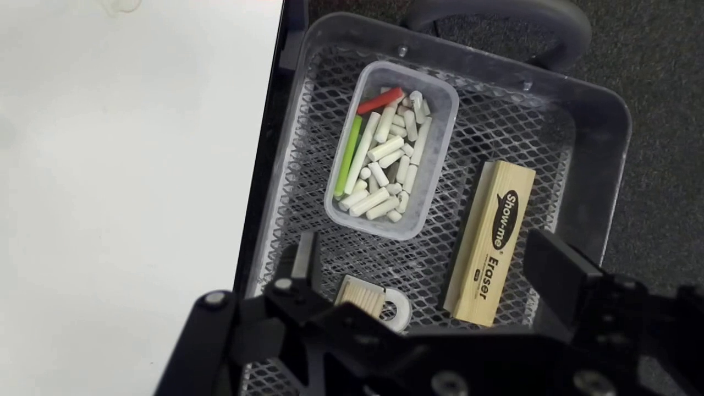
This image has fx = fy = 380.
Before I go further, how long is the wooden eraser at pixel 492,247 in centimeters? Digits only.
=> 15.1
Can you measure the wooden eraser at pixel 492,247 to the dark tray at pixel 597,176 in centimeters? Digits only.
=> 11.9
